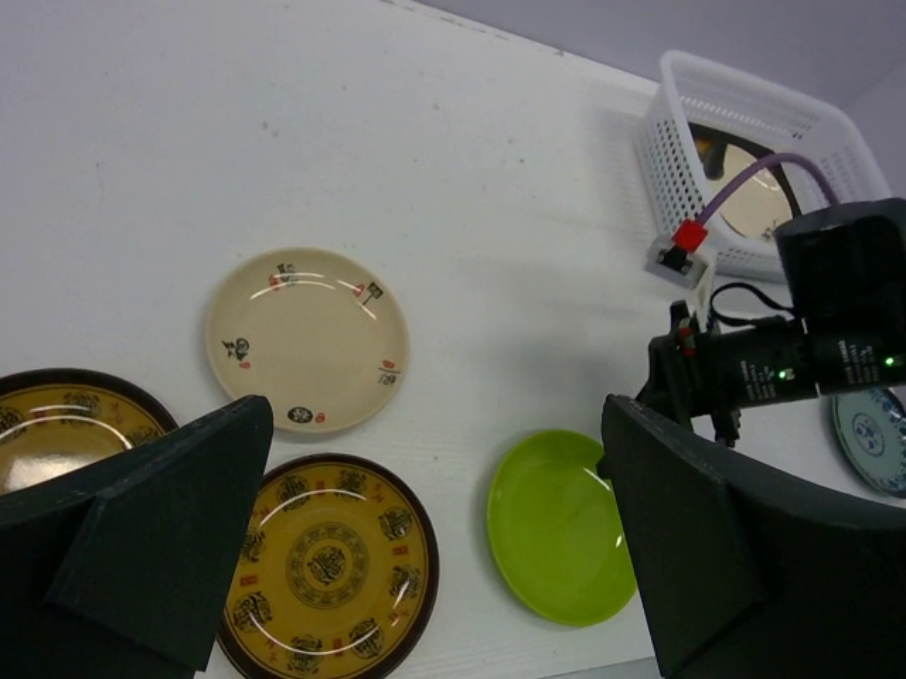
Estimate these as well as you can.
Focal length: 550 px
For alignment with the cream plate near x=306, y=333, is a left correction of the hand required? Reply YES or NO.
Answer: YES.
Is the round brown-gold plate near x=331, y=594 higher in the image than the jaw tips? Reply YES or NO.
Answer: NO.
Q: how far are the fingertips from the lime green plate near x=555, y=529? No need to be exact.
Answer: 331 mm.
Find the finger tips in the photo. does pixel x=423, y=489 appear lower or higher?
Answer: Lower.
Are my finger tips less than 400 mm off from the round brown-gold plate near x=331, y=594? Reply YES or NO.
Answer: YES.
